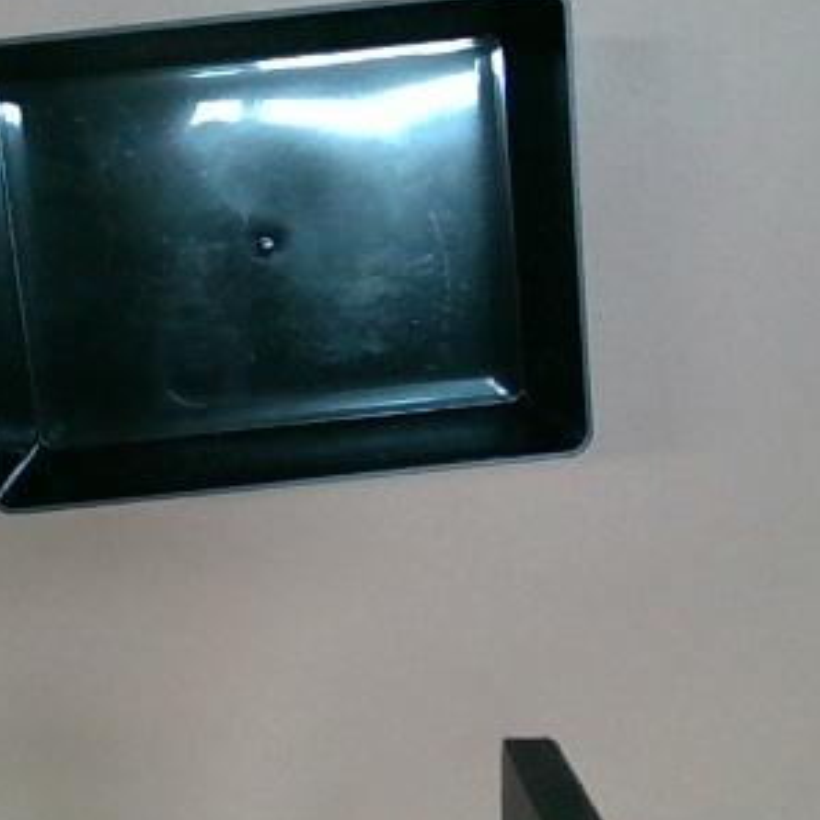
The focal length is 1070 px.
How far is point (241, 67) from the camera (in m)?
0.626
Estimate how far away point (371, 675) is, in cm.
68.8
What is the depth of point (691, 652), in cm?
68.6
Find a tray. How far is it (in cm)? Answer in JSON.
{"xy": [266, 247], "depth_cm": 64.5}
